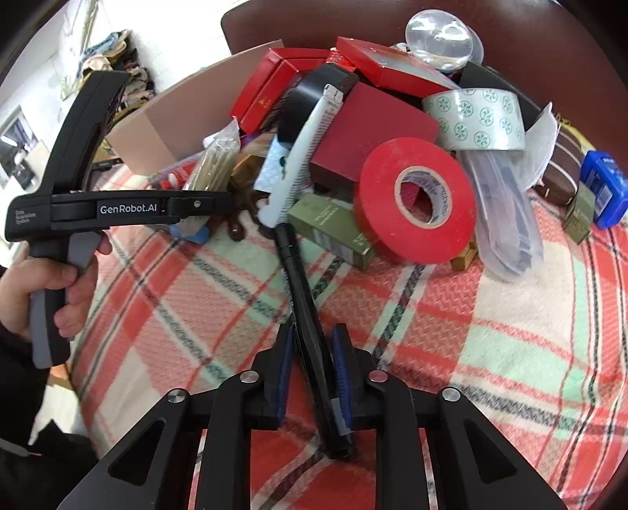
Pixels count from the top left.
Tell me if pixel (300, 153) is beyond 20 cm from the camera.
nope

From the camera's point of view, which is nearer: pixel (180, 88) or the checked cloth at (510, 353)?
The checked cloth at (510, 353) is nearer the lens.

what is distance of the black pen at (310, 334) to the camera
Roughly 11.2 cm from the viewpoint.

